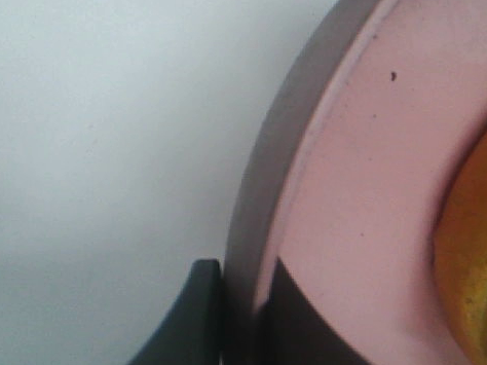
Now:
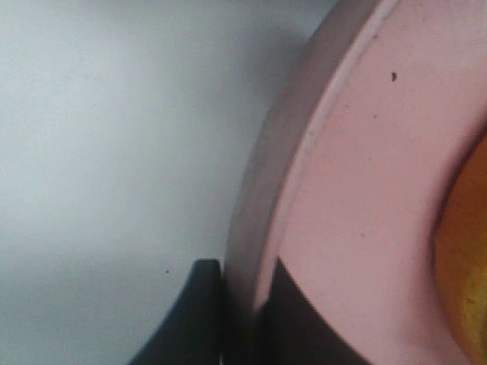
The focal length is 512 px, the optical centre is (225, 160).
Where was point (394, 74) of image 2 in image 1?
moved
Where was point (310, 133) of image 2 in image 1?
moved
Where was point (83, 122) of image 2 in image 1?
[298, 36]
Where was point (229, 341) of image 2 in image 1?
on the gripper
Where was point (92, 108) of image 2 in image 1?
[306, 23]
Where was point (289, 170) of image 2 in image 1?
moved
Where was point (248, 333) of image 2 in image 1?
on the gripper
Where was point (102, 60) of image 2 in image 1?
out of view
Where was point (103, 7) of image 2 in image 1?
out of view
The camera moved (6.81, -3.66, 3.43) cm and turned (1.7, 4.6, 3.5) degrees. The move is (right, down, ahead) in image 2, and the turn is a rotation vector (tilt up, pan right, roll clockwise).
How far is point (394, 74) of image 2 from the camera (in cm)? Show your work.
Same point in image 1: it moved, so can't triangulate
Estimated depth ~ 12.5 cm
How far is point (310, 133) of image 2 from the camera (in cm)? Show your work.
Same point in image 1: it moved, so can't triangulate
Estimated depth ~ 8.4 cm
